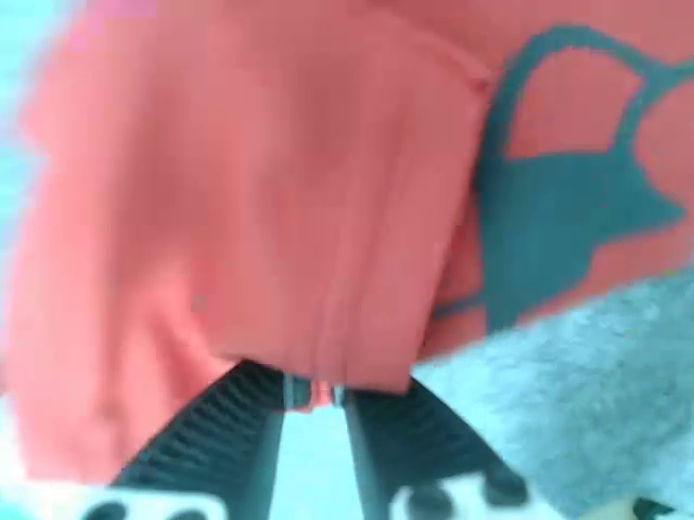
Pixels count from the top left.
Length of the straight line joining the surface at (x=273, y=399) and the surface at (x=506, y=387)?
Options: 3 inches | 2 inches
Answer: 3 inches
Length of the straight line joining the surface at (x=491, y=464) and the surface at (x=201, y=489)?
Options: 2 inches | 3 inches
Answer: 2 inches
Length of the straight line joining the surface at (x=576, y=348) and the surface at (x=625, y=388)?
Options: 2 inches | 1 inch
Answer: 1 inch
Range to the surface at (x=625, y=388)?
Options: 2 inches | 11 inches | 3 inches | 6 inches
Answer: 6 inches
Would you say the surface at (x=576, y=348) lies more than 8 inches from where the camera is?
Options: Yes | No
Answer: No
